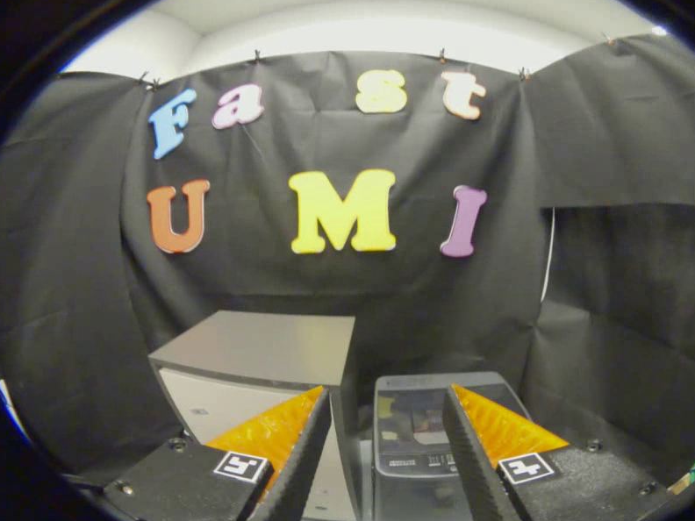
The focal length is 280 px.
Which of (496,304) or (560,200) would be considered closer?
(560,200)

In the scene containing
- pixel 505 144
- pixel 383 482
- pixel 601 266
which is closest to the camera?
pixel 383 482

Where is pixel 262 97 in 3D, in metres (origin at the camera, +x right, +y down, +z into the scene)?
(-0.337, -0.679, 0.827)

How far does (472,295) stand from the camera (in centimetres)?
94.6

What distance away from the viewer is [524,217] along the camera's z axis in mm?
833

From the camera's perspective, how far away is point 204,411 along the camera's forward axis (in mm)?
400

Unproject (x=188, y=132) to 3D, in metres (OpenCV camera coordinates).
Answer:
(-0.653, -0.581, 0.865)

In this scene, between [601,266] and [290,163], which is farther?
[290,163]

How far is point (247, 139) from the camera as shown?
88.0cm

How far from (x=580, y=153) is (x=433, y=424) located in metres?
1.006

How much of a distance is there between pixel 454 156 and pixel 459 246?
35.8 centimetres

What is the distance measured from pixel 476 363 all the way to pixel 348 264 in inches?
26.60

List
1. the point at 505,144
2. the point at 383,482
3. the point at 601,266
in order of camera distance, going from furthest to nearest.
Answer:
1. the point at 505,144
2. the point at 601,266
3. the point at 383,482

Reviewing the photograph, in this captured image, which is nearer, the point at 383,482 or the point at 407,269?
the point at 383,482

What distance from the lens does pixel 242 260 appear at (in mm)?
947

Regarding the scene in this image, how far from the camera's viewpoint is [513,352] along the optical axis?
2.946 feet

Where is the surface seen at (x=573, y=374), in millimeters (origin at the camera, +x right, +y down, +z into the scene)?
(729, 424, 630)

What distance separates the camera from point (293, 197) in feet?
2.955

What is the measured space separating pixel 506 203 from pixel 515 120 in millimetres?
382

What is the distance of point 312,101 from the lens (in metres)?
0.827

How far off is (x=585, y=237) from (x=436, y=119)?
668mm

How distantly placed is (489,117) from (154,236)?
1345mm

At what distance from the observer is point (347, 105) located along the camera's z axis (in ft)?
2.713
